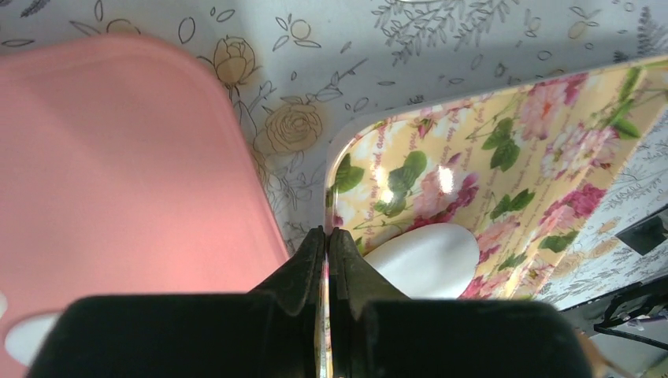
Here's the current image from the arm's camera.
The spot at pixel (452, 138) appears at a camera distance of sixteen centimetres.
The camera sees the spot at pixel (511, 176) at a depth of nineteen centimetres.
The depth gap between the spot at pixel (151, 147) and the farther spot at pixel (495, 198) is five centimetres.
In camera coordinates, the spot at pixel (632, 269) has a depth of thirty-seven centimetres.
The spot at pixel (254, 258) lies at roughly twenty-one centimetres from the camera.
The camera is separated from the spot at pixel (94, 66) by twelve centimetres.
